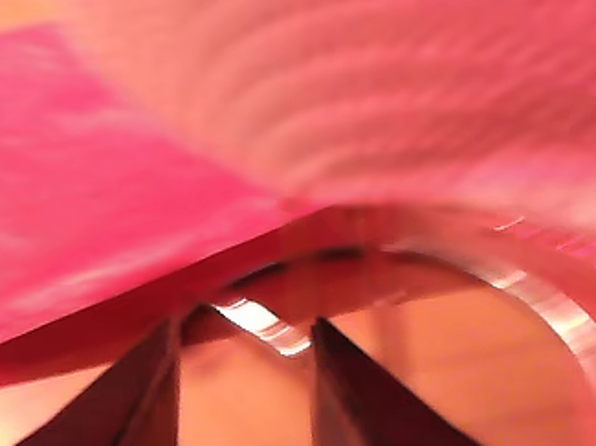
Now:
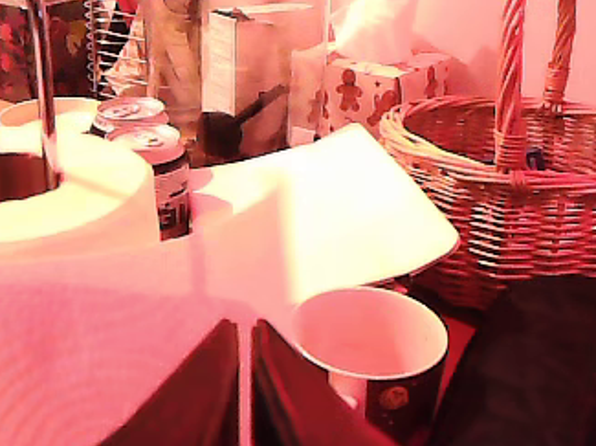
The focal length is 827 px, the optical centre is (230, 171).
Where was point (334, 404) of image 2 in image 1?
on the gripper
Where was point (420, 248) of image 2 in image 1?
out of view
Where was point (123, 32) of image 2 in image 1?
out of view
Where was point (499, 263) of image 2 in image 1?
out of view
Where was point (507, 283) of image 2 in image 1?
out of view
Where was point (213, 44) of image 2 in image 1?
out of view
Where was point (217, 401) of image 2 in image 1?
on the gripper
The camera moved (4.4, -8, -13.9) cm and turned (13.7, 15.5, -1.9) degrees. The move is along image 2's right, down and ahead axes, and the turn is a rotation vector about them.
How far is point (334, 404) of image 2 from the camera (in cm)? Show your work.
Same point in image 1: it moves with the camera, so can't triangulate
Depth by eye ≈ 10.0 cm
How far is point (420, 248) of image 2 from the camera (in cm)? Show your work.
Same point in image 1: out of view, so can't triangulate
Depth by eye ≈ 47.6 cm
